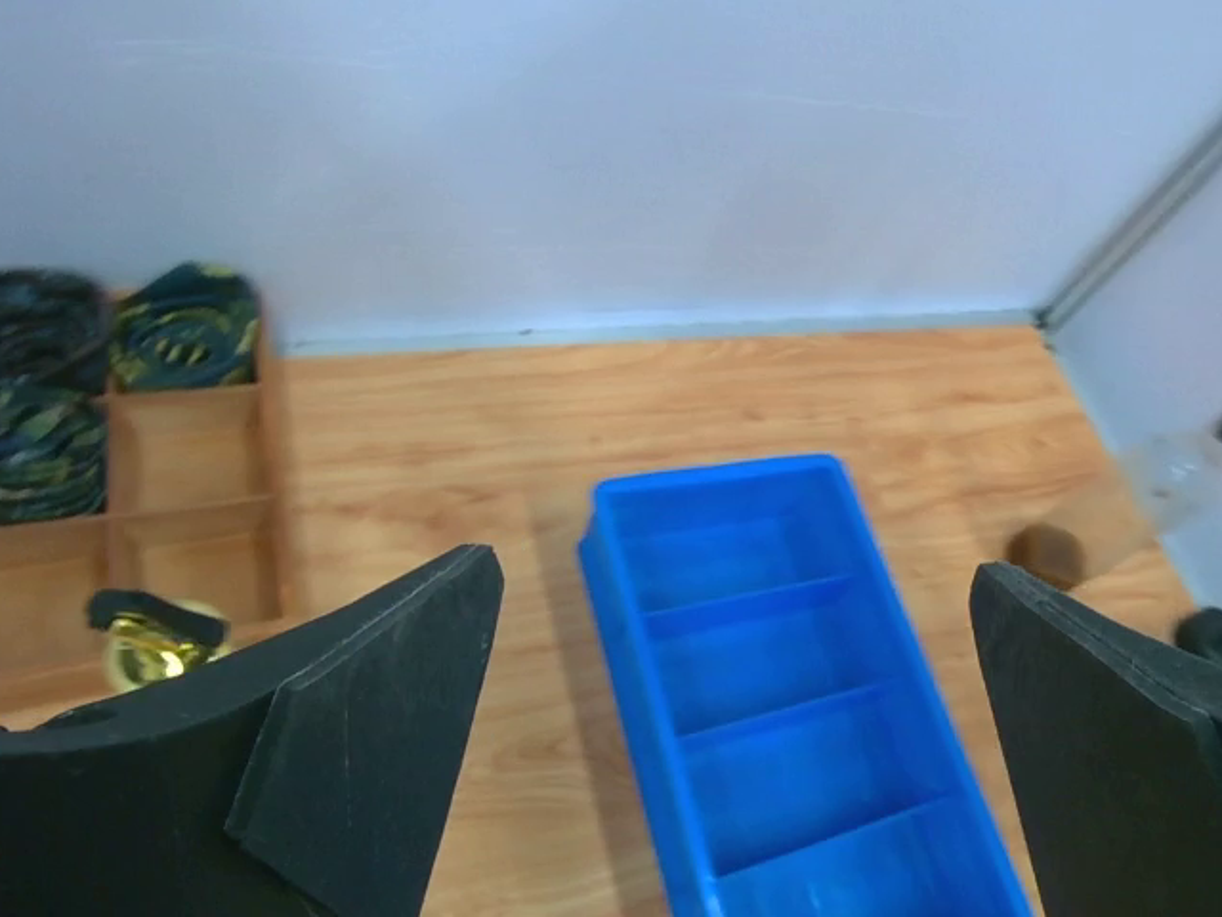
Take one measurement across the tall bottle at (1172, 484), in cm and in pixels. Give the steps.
Real size ≈ 6.3 cm
Edges: (1146, 444), (1193, 516)
Size in pixels = √((1193 − 1146)² + (516 − 444)²) = 86 px
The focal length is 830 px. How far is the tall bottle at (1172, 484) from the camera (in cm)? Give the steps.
Depth = focal length × real size / size in pixels = 830 × 6.3 / 86 = 60.8 cm
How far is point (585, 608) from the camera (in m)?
0.594
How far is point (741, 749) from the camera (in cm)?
57.3
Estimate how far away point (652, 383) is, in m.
0.721
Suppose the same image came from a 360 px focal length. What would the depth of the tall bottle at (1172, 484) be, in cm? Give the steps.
Depth = focal length × real size / size in pixels = 360 × 6.3 / 86 = 26.4 cm
